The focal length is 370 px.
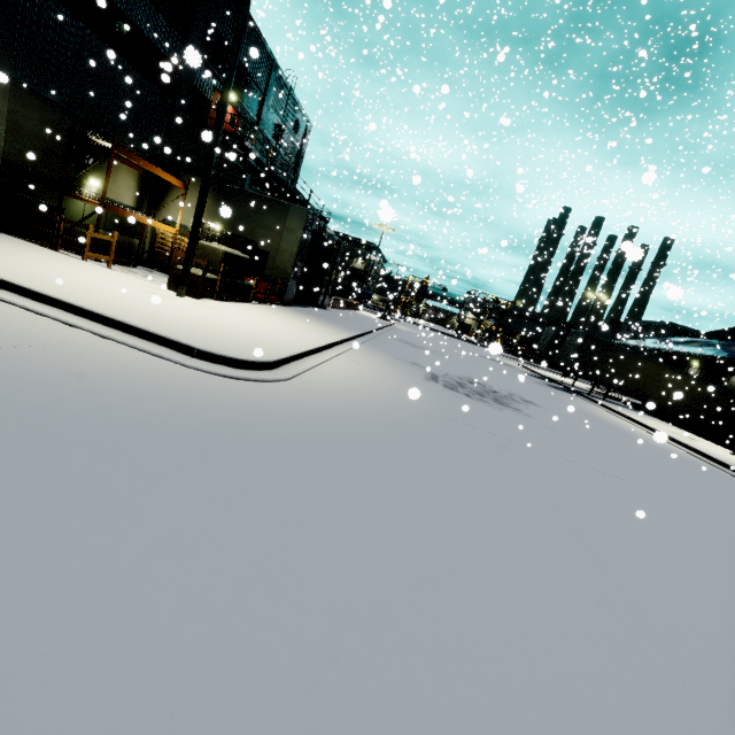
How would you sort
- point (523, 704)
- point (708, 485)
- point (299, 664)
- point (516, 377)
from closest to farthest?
point (299, 664) → point (523, 704) → point (708, 485) → point (516, 377)

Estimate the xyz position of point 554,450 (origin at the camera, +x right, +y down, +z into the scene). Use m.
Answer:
(4.31, 1.92, 8.49)

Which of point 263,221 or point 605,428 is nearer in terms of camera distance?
point 605,428

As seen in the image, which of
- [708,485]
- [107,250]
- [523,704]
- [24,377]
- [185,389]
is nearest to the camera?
[523,704]

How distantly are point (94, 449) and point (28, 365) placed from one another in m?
2.09

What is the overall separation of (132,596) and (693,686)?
13.0 feet

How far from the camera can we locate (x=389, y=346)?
19.0m

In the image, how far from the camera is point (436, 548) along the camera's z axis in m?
3.37

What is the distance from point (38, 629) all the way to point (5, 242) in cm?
1342

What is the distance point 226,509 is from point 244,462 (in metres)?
0.80

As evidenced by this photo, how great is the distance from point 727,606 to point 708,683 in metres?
1.84

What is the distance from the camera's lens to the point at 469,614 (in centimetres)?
270

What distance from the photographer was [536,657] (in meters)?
2.52

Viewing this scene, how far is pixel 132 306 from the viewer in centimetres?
790

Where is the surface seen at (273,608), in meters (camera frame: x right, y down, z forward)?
(-0.58, 1.48, 2.26)

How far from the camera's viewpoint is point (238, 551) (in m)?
2.60

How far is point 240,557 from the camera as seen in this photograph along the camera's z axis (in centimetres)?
255

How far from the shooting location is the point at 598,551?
14.2ft

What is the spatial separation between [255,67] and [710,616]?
102ft

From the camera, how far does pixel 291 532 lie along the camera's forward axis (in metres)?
2.97

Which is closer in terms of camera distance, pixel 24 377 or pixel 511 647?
pixel 511 647

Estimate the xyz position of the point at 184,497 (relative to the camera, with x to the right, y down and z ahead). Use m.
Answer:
(-1.48, 1.05, 2.97)

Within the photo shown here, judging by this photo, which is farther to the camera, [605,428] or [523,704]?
[605,428]
